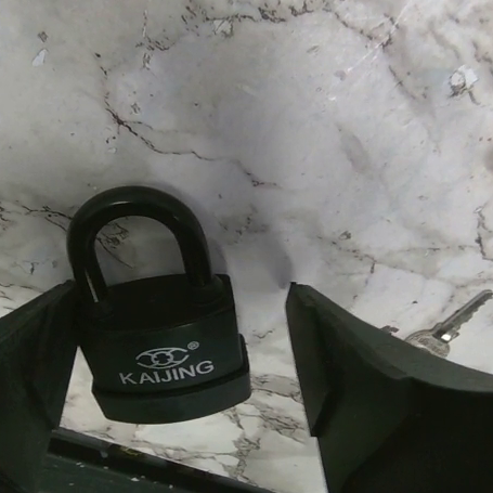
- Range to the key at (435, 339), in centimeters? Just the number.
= 18.1
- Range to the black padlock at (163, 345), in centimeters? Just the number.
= 13.2
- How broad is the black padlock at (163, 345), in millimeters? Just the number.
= 51
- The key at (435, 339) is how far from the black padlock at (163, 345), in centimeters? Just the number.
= 12.3
